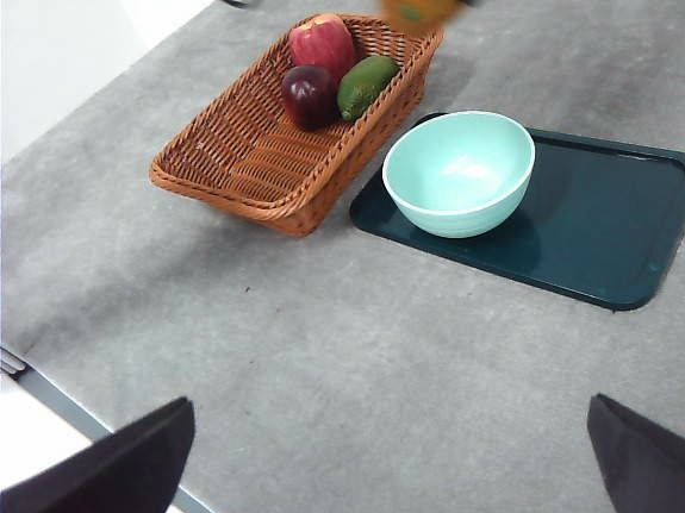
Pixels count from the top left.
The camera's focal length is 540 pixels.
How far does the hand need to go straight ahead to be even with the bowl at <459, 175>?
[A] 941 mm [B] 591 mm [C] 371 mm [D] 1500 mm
[C] 371 mm
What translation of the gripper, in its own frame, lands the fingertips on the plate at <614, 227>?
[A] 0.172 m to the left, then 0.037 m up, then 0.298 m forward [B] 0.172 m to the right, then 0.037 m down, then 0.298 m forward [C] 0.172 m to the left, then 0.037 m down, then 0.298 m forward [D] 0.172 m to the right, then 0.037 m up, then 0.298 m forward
[B] 0.172 m to the right, then 0.037 m down, then 0.298 m forward
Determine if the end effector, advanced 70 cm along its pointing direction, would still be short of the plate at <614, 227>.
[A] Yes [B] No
[B] No
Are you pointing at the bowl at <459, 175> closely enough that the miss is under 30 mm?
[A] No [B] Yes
[A] No
